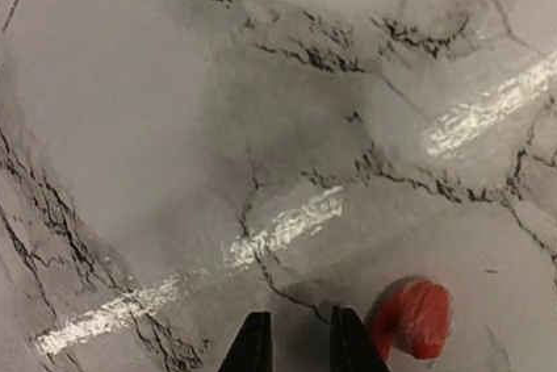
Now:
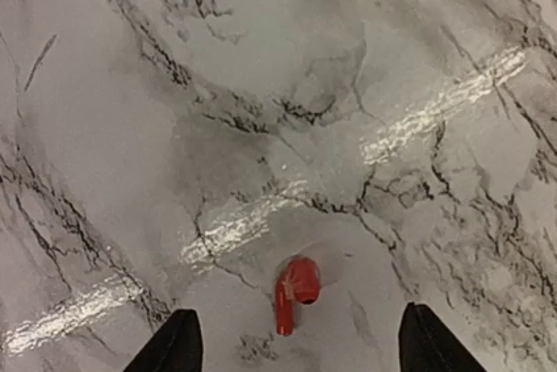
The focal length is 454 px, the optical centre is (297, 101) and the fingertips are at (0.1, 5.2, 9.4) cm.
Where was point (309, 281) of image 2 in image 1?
[431, 317]
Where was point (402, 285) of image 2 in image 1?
out of view
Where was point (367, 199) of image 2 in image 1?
[522, 178]
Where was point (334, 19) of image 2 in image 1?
out of view
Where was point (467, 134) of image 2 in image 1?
out of view
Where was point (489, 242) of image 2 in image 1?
out of view
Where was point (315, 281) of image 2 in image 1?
[441, 315]
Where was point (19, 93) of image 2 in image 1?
out of view
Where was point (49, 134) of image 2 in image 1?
[30, 90]
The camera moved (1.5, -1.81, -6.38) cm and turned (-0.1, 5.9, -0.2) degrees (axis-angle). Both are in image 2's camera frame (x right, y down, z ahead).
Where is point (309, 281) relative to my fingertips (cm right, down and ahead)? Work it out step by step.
In image 1: (431, 317)
Lens distortion: too large to triangulate
Depth: about 15.2 cm
Right of the camera: about 0.4 cm
Down from the camera: about 6.4 cm
From the fingertips = (right, down, depth) - fingertips = (0.4, 6.4, 15.2) - (0.1, 5.2, 9.4) = (0.3, 1.2, 5.8) cm
Would the fingertips close on that exact spot? no
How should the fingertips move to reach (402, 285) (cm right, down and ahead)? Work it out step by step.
In image 1: out of view, so can't triangulate
Depth: about 15.6 cm
Right of the camera: about 3.9 cm
Down from the camera: about 6.8 cm
From the fingertips = (right, down, depth) - fingertips = (3.9, 6.8, 15.6) - (0.1, 5.2, 9.4) = (3.8, 1.6, 6.2) cm
Would the fingertips close on that exact spot? no
